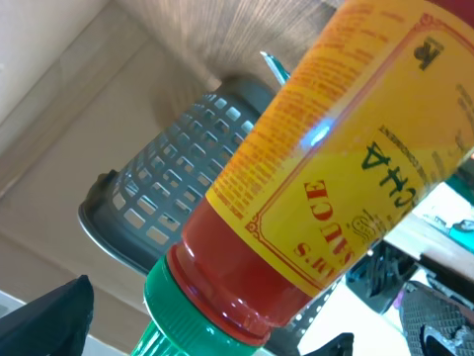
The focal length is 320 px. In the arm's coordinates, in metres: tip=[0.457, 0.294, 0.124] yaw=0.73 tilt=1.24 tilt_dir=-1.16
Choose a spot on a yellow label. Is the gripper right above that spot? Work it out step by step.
Yellow label: at (393, 99)
Going straight down, the gripper lands at: (246, 294)
Error right in the image: about -0.009 m, after correcting for the viewing angle (in raw pixels, the point is right of the landing spot)
Error up in the image: about 0.014 m
Image right, in the arm's axes = (cos(yaw), sin(yaw)) = (cos(0.73), sin(0.73)) = (0.745, 0.667)
Image up, in the arm's axes = (-sin(yaw), cos(yaw)) = (-0.667, 0.745)
Move = error right * image right + error up * image up = -0.009 * (0.745, 0.667) + 0.014 * (-0.667, 0.745) = (-0.016, 0.004) m
New position = tip + move = (0.457, 0.294) + (-0.016, 0.004) = (0.441, 0.298) m
Length of the move = sqrt((-0.016)^2 + 0.004^2) = 0.016 m
Lined up (within 0.02 m)? 0.016 < 0.02, so yes
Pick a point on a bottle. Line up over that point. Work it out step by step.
Bottle: at (257, 271)
Going straight down, the gripper lands at: (246, 294)
Error right in the image: about -0.003 m
Error up in the image: about 0.005 m
Image right, in the arm's axes = (cos(yaw), sin(yaw)) = (cos(0.73), sin(0.73)) = (0.745, 0.667)
Image up, in the arm's axes = (-sin(yaw), cos(yaw)) = (-0.667, 0.745)
Move = error right * image right + error up * image up = -0.003 * (0.745, 0.667) + 0.005 * (-0.667, 0.745) = (-0.006, 0.002) m
New position = tip + move = (0.457, 0.294) + (-0.006, 0.002) = (0.451, 0.296) m
Length of the move = sqrt((-0.006)^2 + 0.002^2) = 0.006 m
Lined up before moving (within 0.02 m)? 0.006 < 0.02, so yes
